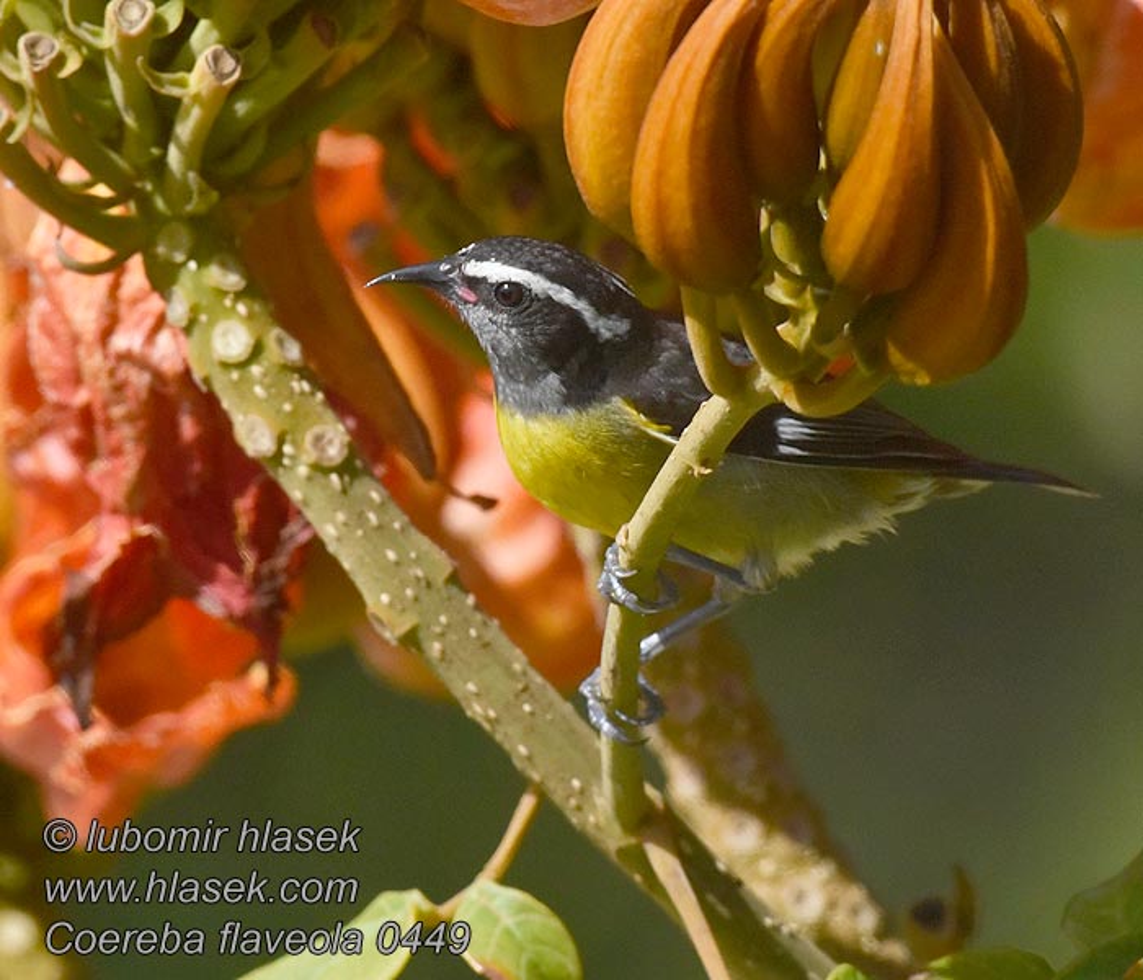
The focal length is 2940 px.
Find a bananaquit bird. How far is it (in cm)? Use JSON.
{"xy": [634, 414], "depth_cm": 46.2}
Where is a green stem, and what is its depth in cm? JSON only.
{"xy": [428, 587], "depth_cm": 39.0}
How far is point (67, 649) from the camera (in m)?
0.429
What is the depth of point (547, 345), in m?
0.468
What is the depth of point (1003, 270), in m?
0.315
